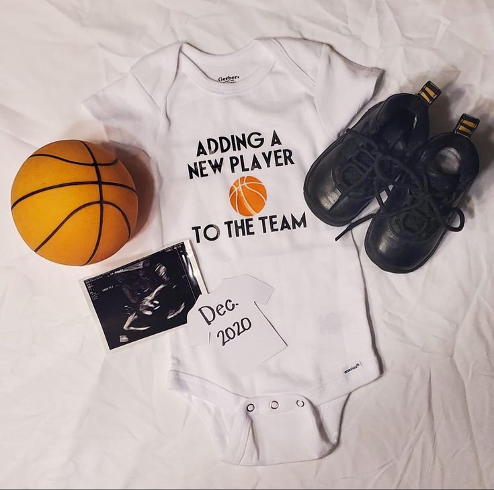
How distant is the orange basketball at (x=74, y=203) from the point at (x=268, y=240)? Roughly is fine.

Around 17 cm.

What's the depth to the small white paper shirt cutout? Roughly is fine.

Around 60 cm.

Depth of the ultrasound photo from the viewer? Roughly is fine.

Around 60 cm.

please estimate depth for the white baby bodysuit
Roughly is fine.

Around 60 cm.

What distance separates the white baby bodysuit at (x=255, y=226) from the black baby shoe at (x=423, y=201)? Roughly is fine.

Around 14 cm.

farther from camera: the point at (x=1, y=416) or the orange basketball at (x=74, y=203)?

The point at (x=1, y=416).

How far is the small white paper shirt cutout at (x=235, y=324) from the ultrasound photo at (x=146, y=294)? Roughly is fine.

Around 8 cm.

